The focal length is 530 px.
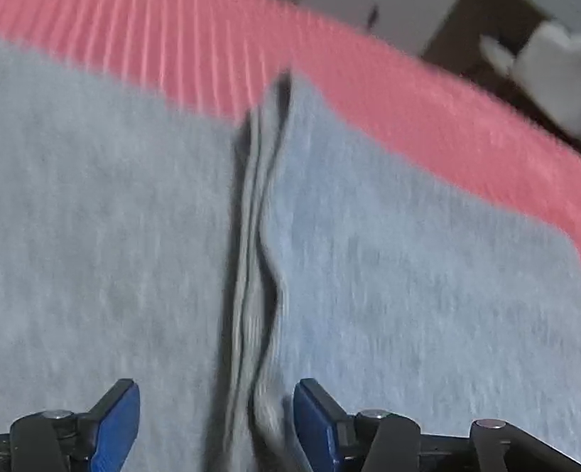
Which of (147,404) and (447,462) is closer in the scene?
(447,462)

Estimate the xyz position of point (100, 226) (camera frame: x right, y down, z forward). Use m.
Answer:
(-0.076, -0.004, 0.206)

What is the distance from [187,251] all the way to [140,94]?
0.336 ft

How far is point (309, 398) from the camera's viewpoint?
135 millimetres

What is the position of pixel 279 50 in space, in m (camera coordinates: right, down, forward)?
(-0.006, -0.156, 0.432)

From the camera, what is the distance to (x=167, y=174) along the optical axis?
9.27 inches

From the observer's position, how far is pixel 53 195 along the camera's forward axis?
8.09 inches

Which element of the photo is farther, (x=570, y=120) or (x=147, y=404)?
(x=570, y=120)

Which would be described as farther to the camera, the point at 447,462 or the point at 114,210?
the point at 114,210

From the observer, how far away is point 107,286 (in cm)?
19.3

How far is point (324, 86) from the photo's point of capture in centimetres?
42.5

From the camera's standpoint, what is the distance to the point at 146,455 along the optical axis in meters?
0.16

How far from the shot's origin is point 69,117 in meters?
0.23

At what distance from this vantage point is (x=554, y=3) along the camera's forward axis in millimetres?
1363

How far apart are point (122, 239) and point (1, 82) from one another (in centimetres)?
11.0

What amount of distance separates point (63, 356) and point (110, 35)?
0.846 ft

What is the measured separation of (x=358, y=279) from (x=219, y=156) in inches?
3.51

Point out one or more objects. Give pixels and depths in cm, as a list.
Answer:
- narrower panel (424, 290): 26.7 cm
